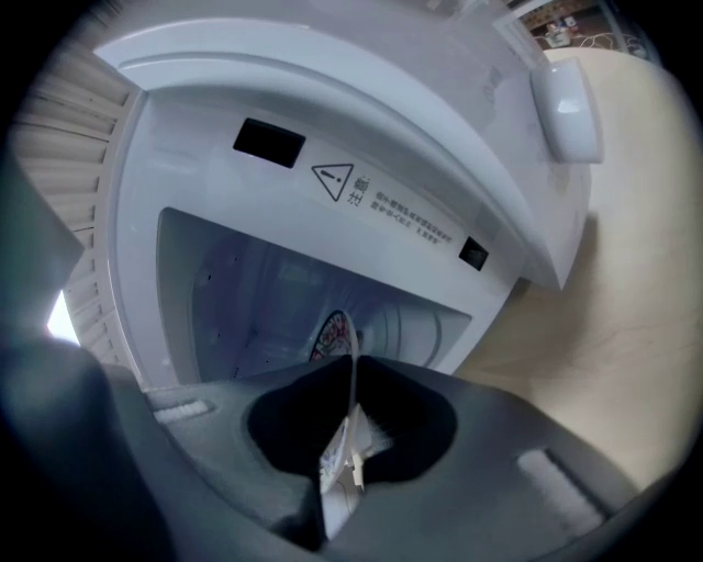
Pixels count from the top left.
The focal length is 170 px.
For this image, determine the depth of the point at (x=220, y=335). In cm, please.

19.5

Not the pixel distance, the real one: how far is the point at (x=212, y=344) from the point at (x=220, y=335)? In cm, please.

1.7

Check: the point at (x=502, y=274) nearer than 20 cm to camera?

Yes

